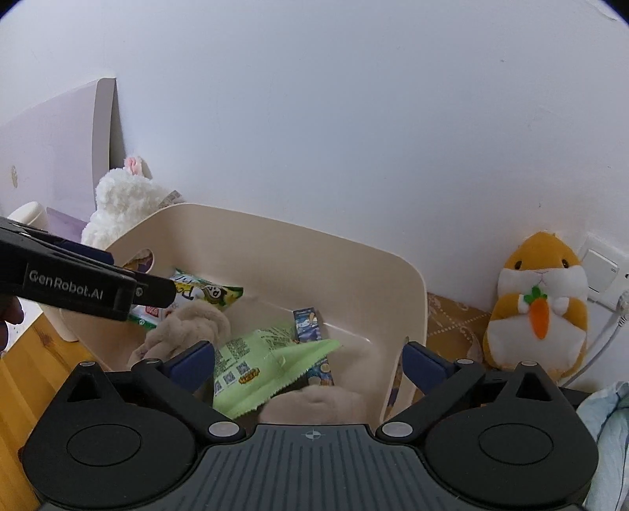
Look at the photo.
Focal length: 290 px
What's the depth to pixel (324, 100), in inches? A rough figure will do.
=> 12 inches
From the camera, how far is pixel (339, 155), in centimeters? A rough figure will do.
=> 34 centimeters
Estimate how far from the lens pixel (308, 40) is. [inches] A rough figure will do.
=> 10 inches
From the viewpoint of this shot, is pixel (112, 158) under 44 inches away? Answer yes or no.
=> Yes
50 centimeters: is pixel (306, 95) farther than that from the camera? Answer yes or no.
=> No
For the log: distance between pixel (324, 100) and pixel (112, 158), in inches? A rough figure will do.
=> 19 inches
